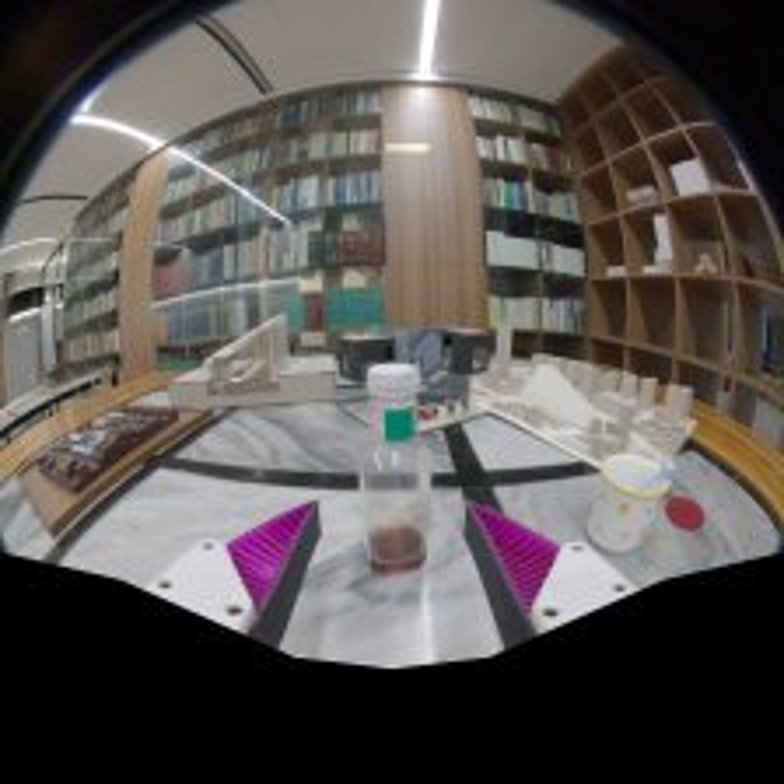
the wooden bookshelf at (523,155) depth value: 1.812 m
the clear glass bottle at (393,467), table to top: 0.199 m
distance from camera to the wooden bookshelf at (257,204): 1.987 m
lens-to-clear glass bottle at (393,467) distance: 0.239 m
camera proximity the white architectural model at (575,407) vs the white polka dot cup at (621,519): the white polka dot cup
